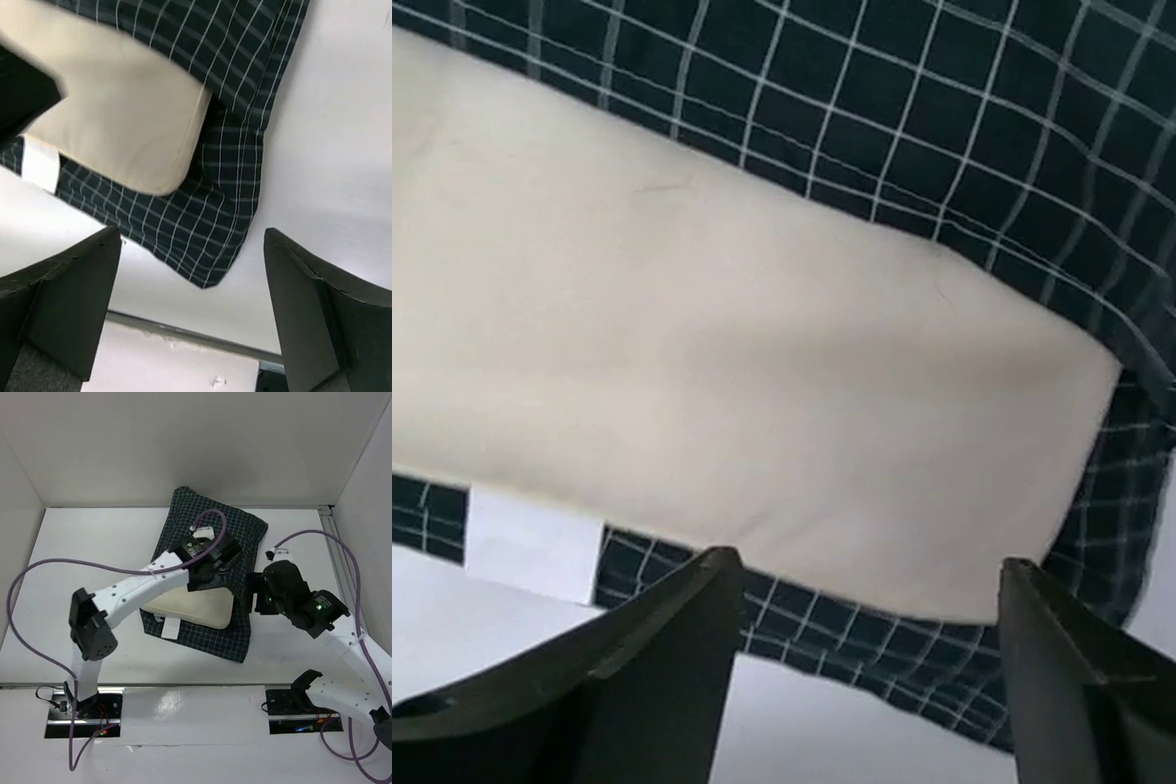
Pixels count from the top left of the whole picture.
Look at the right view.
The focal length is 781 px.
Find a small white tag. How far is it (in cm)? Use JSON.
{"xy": [531, 539], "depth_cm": 30.9}
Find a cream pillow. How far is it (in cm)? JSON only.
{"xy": [662, 335], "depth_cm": 20.9}
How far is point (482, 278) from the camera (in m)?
0.201
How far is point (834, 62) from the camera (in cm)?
20.0
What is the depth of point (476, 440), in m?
0.218
